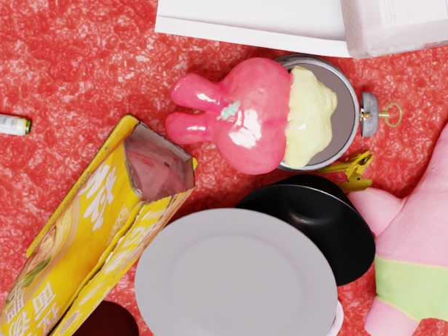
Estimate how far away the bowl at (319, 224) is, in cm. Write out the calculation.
Edges: (263, 186), (368, 269)
Actual span: about 11.6 cm
Span in pixels = sqrt((368 - 263)^2 + (269 - 186)^2) = 134 px
Focal length: about 670 px
Distance = focal length * actual span / span in pixels = 670 * 11.6 / 134 = 58.0 cm
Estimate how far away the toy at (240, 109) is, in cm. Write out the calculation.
Edges: (165, 121), (331, 120)
Actual span: about 13.0 cm
Span in pixels = sqrt((331 - 165)^2 + (121 - 120)^2) = 166 px
Distance = focal length * actual span / span in pixels = 670 * 13.0 / 166 = 52.5 cm
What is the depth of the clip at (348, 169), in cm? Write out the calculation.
Edges: (318, 174), (371, 151)
Actual span: about 5.1 cm
Span in pixels = sqrt((371 - 318)^2 + (174 - 151)^2) = 58 px
Distance = focal length * actual span / span in pixels = 670 * 5.1 / 58 = 58.9 cm
